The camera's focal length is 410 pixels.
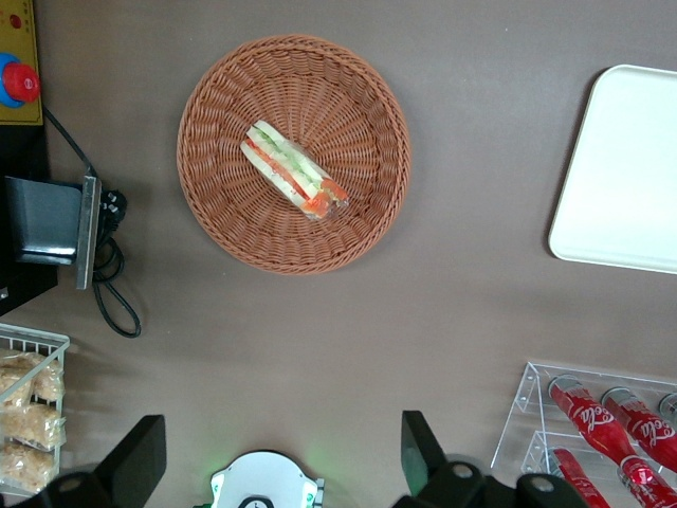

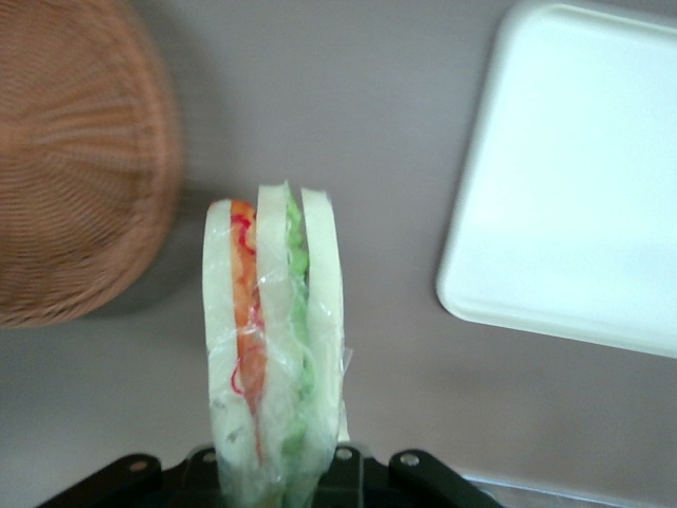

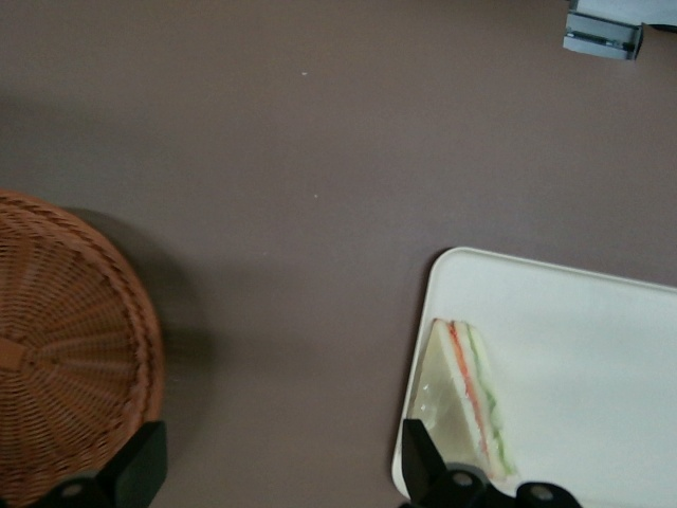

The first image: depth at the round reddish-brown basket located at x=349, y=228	56.8 centimeters
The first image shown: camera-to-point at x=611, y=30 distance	51.8 centimeters
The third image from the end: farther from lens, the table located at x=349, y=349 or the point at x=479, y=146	the table located at x=349, y=349
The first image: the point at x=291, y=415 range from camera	69.0 centimeters
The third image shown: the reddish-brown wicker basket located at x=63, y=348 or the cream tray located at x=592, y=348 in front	the reddish-brown wicker basket
